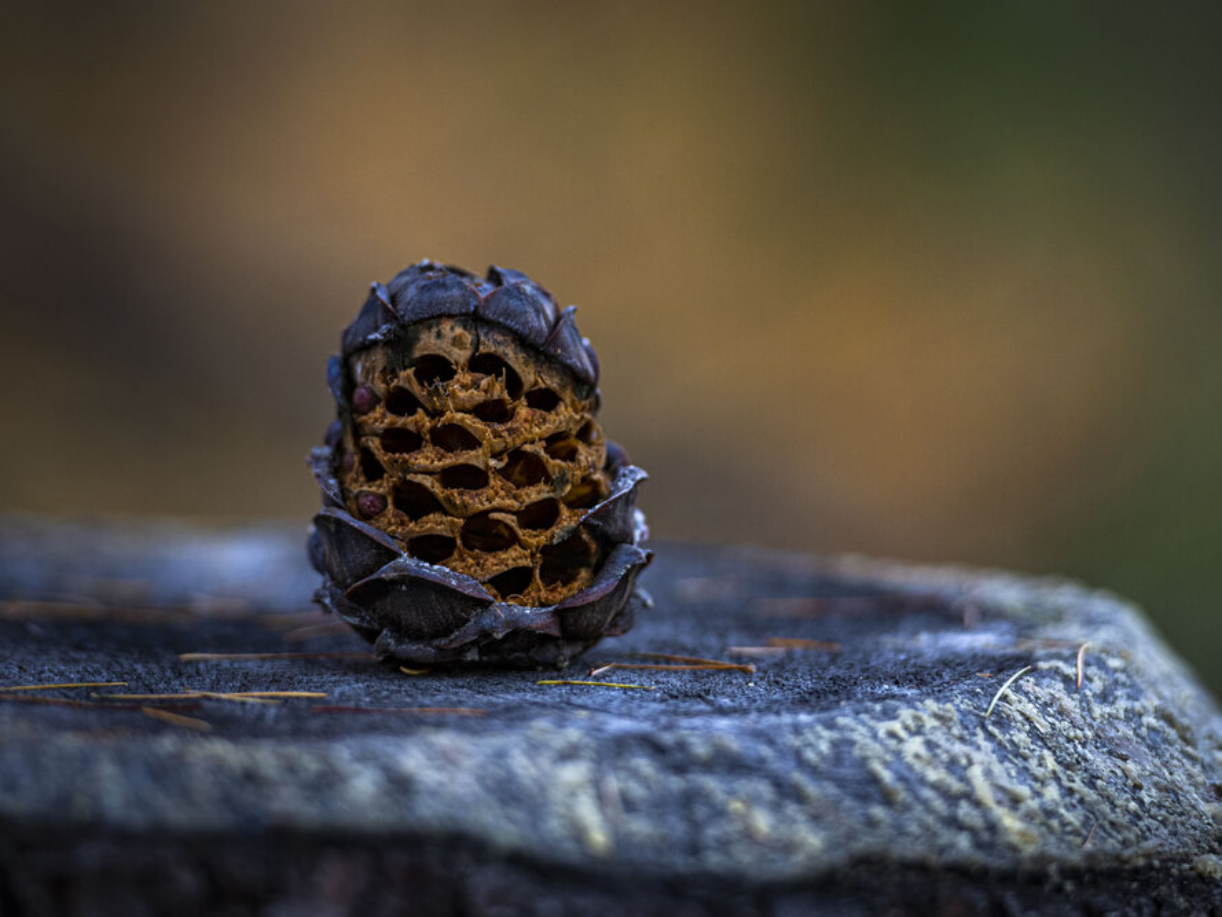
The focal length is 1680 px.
Quick one: depth of the pine needle on stone @ (597, 683)? Round it.

Somewhere near 27 cm.

